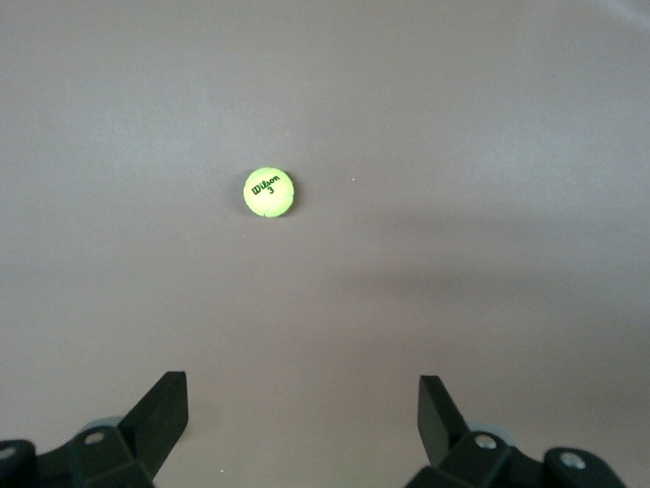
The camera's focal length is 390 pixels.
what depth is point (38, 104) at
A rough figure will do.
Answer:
55 centimeters
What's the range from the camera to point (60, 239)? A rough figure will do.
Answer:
58 centimeters
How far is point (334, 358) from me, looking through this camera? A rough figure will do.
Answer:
63 centimeters
